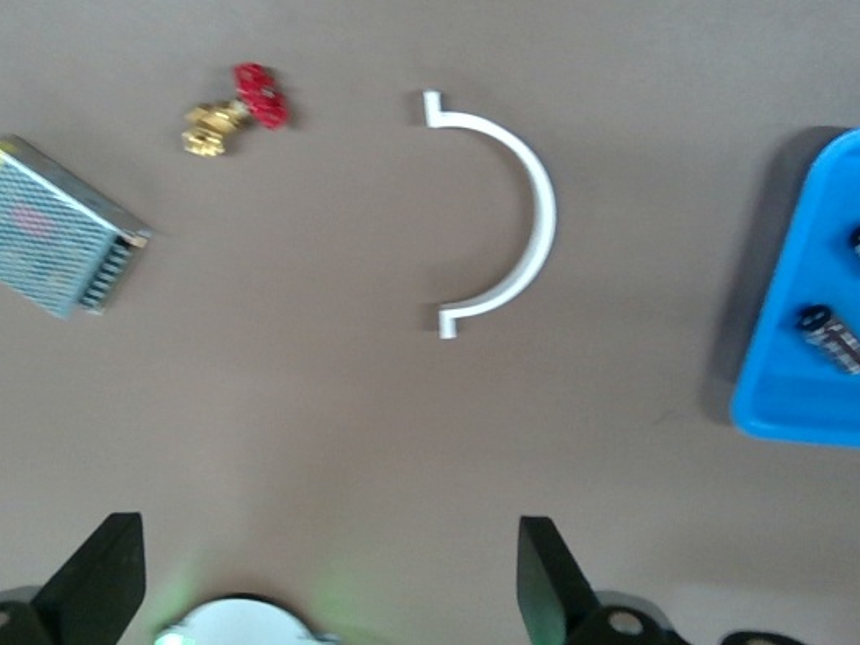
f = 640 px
forward gap from fingertips along the approach axis to the white curved clip:
13.7 inches
L/R of the white curved clip w.r.t. gripper:
Right
